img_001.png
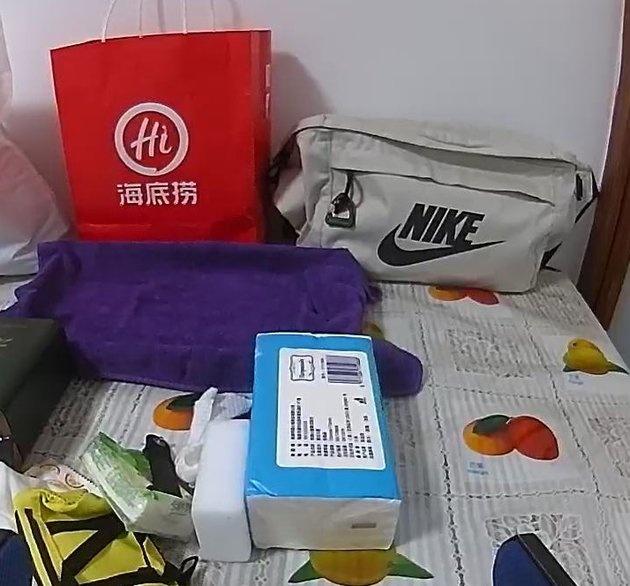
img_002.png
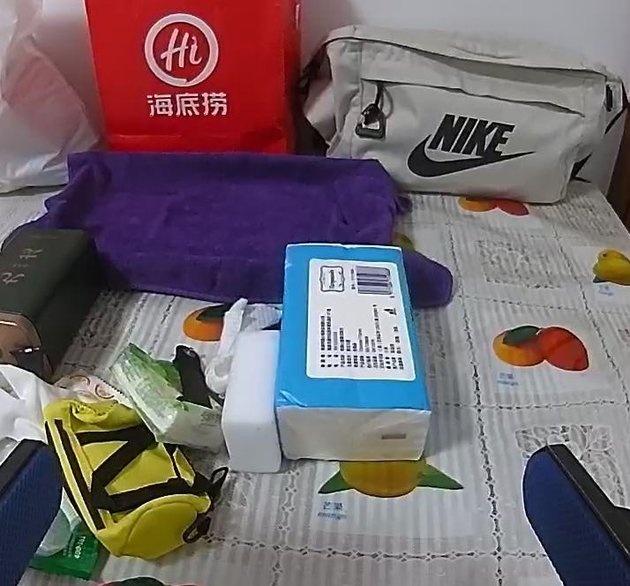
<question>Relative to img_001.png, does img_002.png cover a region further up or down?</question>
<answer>down</answer>
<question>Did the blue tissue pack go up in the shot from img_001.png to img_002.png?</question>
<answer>yes</answer>
